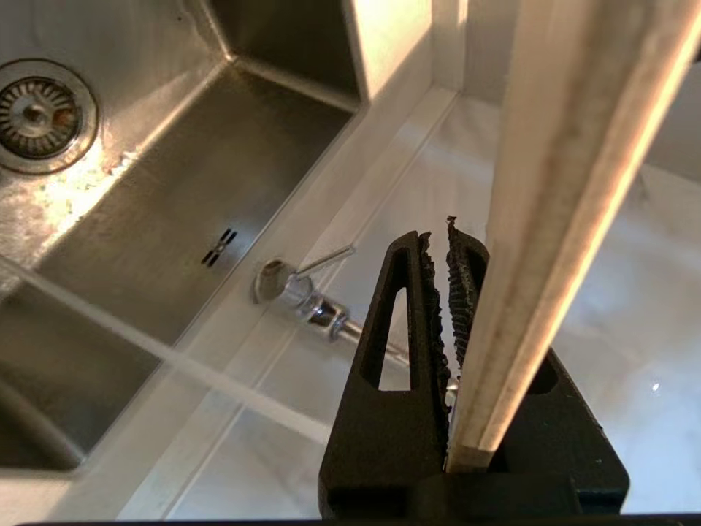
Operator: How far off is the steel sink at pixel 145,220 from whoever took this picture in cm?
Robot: 56.9 cm
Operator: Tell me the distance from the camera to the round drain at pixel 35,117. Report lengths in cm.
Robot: 49.4 cm
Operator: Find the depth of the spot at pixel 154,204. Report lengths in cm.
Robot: 57.7 cm
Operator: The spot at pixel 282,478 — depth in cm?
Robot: 51.9 cm
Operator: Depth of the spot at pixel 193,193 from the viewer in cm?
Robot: 57.9 cm
